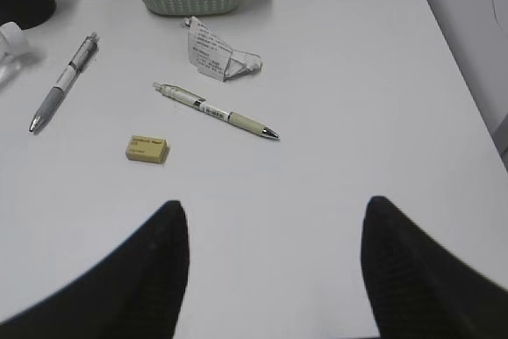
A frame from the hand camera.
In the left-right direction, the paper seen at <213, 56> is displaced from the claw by 0.062 meters to the left.
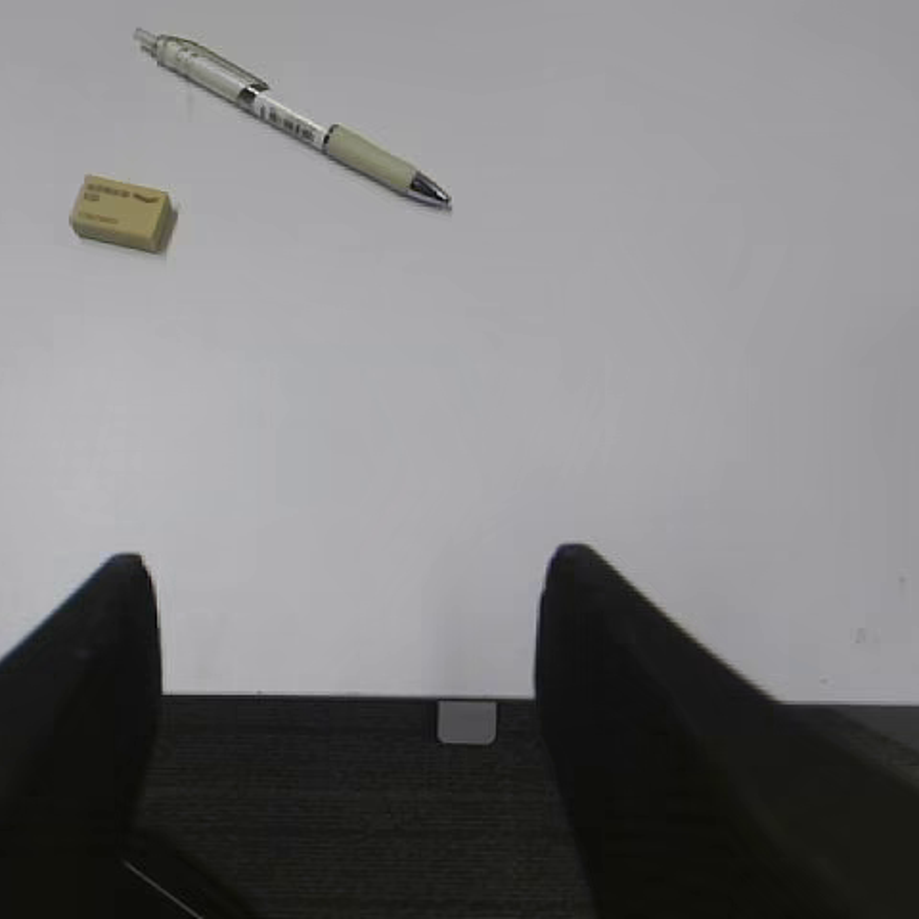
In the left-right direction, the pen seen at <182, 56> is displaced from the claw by 0.063 meters to the left.
